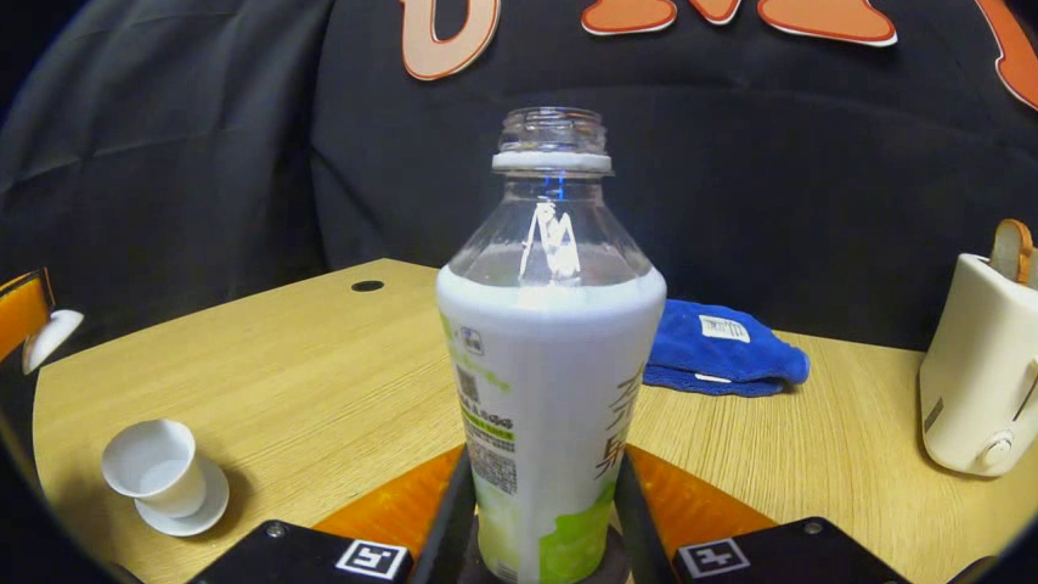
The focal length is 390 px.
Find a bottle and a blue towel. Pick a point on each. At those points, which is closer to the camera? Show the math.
Bottle: at (551, 288), depth ≈ 7.6 cm
Blue towel: at (761, 355), depth ≈ 28.0 cm
Compare the depths: 7.6 < 28.0
Closer: bottle
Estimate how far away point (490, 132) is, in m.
0.50
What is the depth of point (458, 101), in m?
0.50
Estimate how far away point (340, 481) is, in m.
0.19
